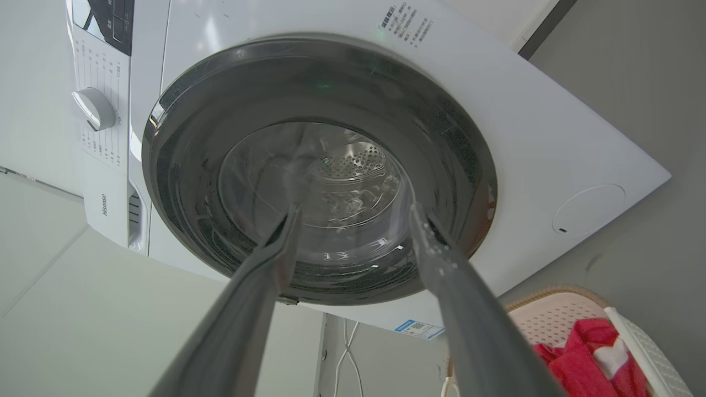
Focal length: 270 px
1. Work out how far the basket @ (551, 315) is from the camera's viewpoint. [mm] Number only.
432
2. For the spot at (119, 308) and the spot at (644, 124), whose distance to the camera is larger?
spot at (119, 308)
3. Depth to the spot at (208, 246), please. [mm] Number only.
475
4. Say how far the spot at (151, 352) is from the basket @ (551, 315). [mm] Number only.
1349
